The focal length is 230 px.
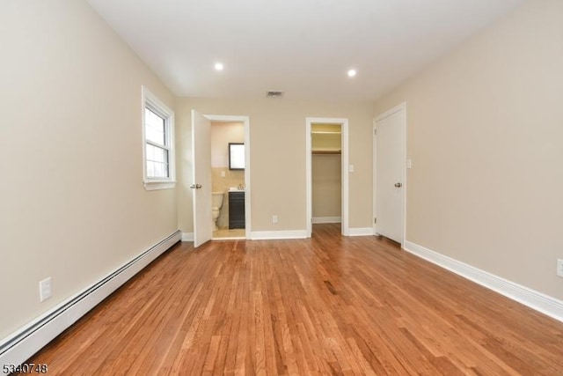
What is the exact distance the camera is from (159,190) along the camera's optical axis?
310 cm

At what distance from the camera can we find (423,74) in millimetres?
2869

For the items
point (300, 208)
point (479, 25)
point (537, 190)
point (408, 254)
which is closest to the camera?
point (537, 190)

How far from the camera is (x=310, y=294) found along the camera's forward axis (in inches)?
76.7

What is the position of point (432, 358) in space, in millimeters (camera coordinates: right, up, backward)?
(794, -898, -1229)

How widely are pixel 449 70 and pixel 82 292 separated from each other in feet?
12.7

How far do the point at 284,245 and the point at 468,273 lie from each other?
216 cm

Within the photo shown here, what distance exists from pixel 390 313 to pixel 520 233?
1.25 metres

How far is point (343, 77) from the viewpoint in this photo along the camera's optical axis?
310cm

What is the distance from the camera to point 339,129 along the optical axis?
5.18m

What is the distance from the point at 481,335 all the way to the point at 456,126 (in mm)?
1918

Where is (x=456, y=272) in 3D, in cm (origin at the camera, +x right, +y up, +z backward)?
(180, -87, -240)

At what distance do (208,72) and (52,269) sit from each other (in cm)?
247

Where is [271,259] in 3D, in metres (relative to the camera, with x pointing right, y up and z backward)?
(-0.12, -0.88, -2.87)

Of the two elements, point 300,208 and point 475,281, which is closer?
point 475,281

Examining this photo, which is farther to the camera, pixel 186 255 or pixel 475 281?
pixel 186 255

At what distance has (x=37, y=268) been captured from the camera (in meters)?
1.33

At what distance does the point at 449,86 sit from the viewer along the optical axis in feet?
8.17

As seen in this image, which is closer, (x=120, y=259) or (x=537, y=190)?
(x=537, y=190)

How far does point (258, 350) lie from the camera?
1.30 m

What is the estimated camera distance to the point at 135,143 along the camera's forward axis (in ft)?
8.09

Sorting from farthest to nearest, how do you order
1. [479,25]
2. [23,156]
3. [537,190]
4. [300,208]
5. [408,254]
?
[300,208]
[408,254]
[479,25]
[537,190]
[23,156]

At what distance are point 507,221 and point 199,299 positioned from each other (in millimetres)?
2625
